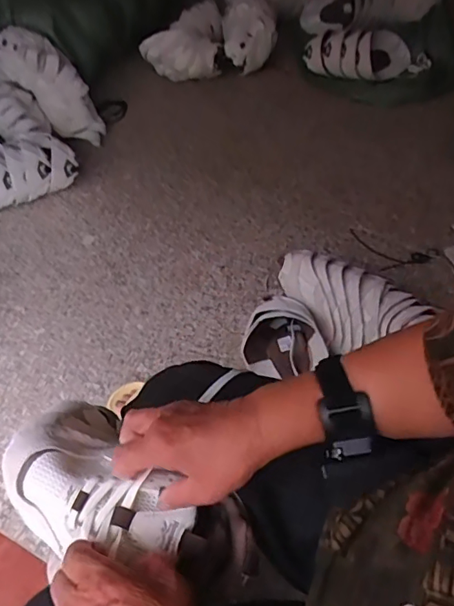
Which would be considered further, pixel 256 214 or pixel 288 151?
pixel 288 151

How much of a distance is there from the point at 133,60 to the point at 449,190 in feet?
3.50

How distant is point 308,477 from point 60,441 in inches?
8.65

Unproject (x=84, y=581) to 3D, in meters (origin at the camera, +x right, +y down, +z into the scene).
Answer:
(-0.092, 0.181, 0.311)

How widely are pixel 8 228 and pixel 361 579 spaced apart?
4.028ft

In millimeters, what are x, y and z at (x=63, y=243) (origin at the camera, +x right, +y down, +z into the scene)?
(-412, -149, 1221)

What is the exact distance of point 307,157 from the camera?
1.36m

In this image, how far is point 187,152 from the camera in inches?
56.75

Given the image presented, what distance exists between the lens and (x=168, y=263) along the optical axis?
1.16m

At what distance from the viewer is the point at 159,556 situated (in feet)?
1.16

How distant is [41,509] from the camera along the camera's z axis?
1.333 ft

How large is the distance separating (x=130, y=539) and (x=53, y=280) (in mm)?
883

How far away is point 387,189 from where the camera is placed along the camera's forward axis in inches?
47.32

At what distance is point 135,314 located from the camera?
1.07 metres

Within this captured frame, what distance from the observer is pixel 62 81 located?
147.8cm

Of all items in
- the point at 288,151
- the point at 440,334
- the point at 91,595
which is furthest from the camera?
the point at 288,151

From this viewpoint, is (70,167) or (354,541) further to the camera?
(70,167)

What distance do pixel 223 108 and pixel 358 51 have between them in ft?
1.37

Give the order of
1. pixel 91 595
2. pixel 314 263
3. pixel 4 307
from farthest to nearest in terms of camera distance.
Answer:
pixel 4 307, pixel 314 263, pixel 91 595

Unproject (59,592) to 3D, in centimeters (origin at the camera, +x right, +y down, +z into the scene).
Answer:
(-11.3, 19.5, 32.2)

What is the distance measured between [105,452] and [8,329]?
726 mm

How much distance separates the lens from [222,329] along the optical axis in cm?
103.0

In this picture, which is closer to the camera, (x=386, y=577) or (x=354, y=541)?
(x=386, y=577)
